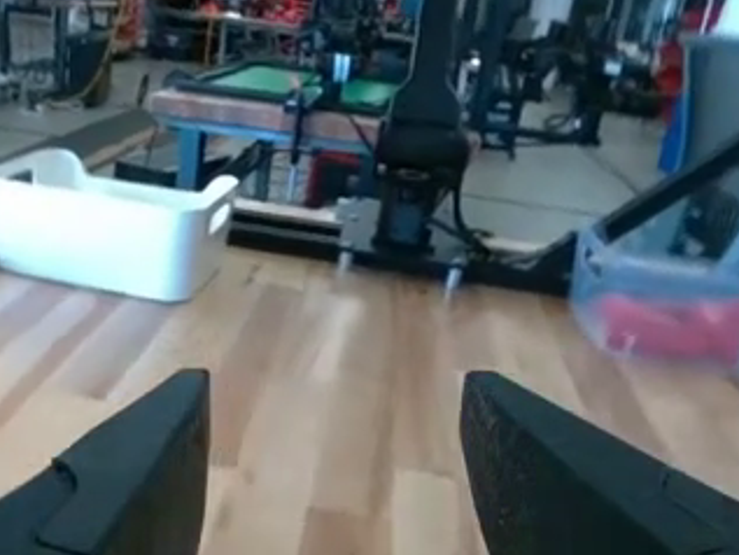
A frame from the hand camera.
Can you tell me whether the surface at column 129, row 50 or the surface at column 150, row 283 is closer to the camera?
Options: the surface at column 129, row 50 | the surface at column 150, row 283
the surface at column 150, row 283
The surface at column 206, row 229 vs the surface at column 446, row 22, which is nearer the lens?
Options: the surface at column 206, row 229 | the surface at column 446, row 22
the surface at column 206, row 229
Does the surface at column 458, row 236 appear closer to the camera than the surface at column 488, row 409 in this picture?
Options: No | Yes
No
Please tell me the depth of the surface at column 117, row 376 as seen from the camera.
Options: 47.5 cm | 96.9 cm
47.5 cm
In the actual world, the surface at column 446, row 22 is how far from the surface at column 150, row 283?
Options: 63.6 cm | 35.6 cm
35.6 cm
Let me check the distance from the surface at column 206, row 229 to the surface at column 117, row 376.
Options: 8.1 cm | 3.9 cm | 16.8 cm | 1.9 cm
16.8 cm
